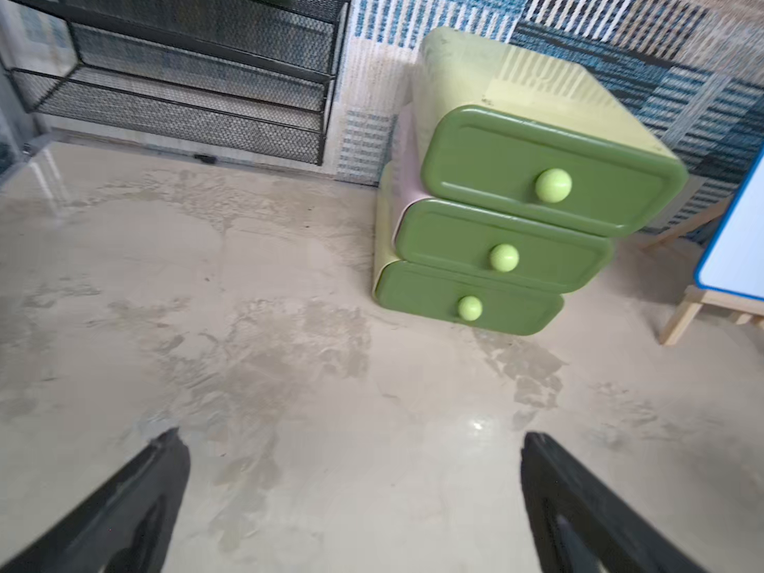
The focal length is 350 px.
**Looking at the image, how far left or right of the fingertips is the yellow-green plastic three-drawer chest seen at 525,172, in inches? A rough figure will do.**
It's 5 in right.

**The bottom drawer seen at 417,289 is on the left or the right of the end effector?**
Right, as far as I can tell.

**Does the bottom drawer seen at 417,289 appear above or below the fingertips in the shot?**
The bottom drawer seen at 417,289 appears above the fingertips in the shot.

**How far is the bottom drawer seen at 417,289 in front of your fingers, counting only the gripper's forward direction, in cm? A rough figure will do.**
It's 24 cm.

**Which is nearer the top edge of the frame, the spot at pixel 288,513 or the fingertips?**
The fingertips are closer to the top edge than the spot at pixel 288,513.

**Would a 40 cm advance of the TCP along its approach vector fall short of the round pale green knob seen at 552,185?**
Nope

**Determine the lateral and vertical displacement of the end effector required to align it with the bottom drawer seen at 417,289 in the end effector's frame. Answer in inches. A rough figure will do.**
In the gripper's frame, pointing the fingers straight at the bottom drawer seen at 417,289 calls for a shift of 2 in right and 4 in down.

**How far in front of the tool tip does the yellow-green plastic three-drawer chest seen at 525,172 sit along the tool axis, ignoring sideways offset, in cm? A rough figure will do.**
Something like 19 cm.

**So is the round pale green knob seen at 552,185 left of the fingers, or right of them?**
Right for the round pale green knob seen at 552,185.

